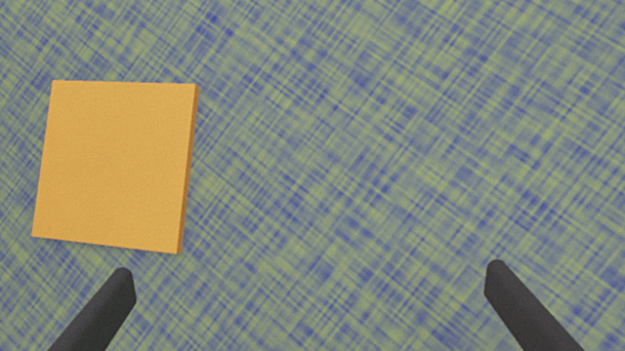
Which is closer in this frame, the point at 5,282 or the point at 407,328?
the point at 407,328

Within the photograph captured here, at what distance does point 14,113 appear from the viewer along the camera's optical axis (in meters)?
0.233

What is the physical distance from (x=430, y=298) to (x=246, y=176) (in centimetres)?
10.2

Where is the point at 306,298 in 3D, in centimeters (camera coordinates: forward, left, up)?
(19.0, 0.3, -5.8)

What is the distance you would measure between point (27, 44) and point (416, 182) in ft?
0.759

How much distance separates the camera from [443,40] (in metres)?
0.188

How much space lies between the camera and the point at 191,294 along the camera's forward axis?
202mm

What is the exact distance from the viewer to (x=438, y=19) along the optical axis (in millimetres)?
189

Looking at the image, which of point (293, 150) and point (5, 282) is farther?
point (5, 282)

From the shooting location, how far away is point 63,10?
0.232m

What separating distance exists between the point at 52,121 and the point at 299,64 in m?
0.139

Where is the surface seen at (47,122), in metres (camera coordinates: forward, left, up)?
(0.222, 0.144, 0.029)

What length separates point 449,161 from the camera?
183 mm

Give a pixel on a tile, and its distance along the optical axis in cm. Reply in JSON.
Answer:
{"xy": [117, 164], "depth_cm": 21.1}

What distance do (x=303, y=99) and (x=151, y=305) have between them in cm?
12.8

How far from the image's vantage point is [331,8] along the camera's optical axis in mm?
200

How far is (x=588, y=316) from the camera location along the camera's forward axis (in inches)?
6.55

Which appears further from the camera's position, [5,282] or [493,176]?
[5,282]
